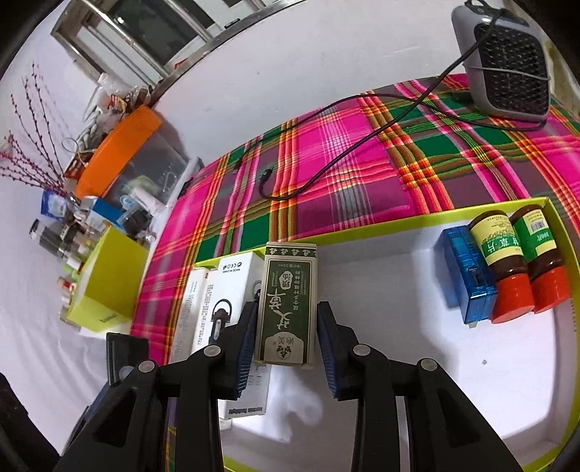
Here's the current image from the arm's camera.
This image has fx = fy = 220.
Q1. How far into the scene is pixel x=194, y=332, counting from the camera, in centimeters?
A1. 14.9

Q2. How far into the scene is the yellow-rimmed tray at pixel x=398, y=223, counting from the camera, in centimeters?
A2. 11.3

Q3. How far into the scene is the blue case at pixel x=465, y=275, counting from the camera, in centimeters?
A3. 7.9

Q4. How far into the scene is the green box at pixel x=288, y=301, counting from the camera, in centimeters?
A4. 11.7

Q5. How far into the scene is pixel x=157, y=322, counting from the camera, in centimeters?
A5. 24.3

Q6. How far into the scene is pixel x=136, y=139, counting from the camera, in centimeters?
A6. 35.0

